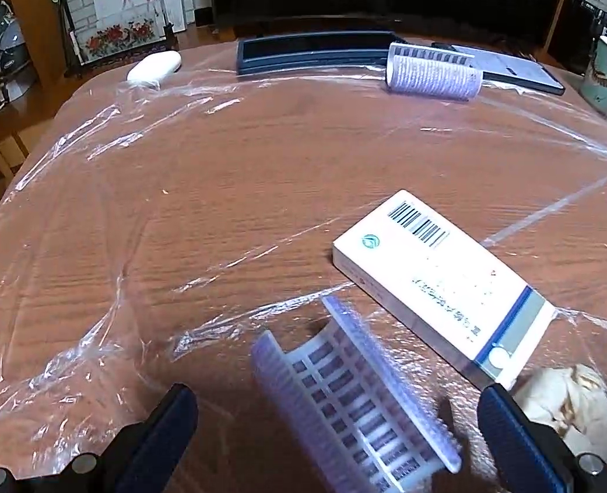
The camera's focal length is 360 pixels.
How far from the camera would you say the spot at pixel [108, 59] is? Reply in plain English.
I'd say 112.6 cm.

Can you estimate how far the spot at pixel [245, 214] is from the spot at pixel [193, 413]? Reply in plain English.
Estimated: 11.2 cm.

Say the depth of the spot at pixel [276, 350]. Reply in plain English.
The depth is 10.8 cm.

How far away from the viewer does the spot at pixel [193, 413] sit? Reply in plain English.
Approximately 10.3 cm.

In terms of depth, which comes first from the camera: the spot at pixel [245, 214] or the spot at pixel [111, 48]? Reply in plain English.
Going with the spot at pixel [245, 214].

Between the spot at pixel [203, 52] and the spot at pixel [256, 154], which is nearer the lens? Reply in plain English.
The spot at pixel [256, 154] is nearer.

